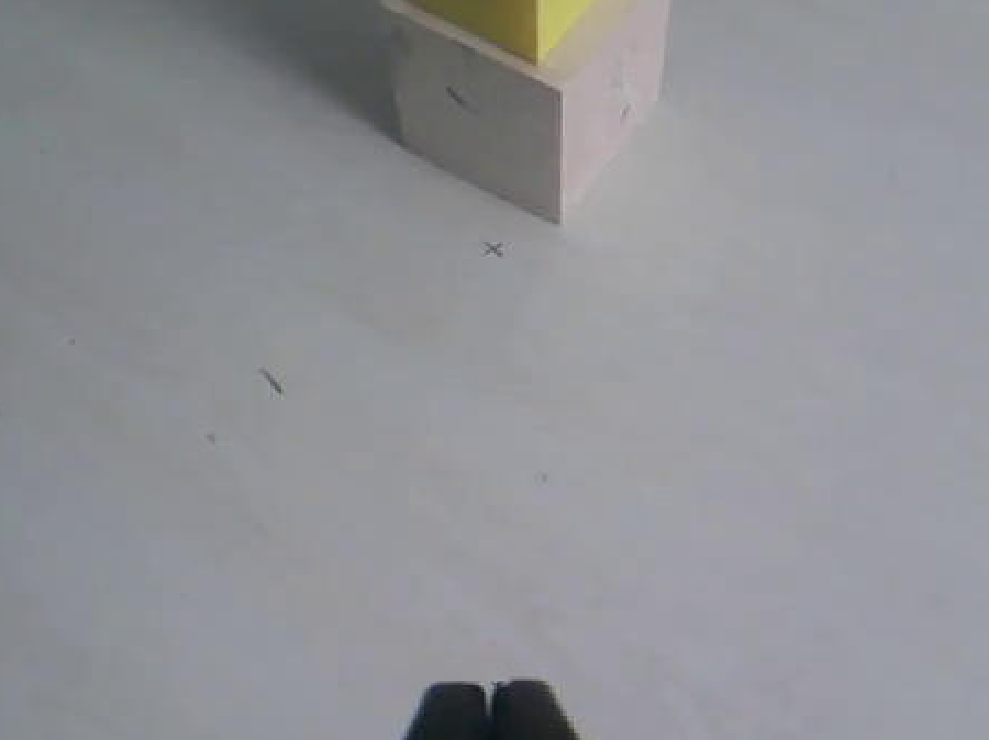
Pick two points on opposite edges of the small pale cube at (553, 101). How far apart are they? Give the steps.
Real size ~ 11.0 cm
Edge pixels: (399, 112), (657, 95)
Size in the image = sqrt((657 - 399)**2 + (112 - 95)**2) = 259 px
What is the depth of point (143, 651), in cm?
39.1
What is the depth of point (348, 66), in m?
0.50
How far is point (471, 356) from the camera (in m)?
0.43
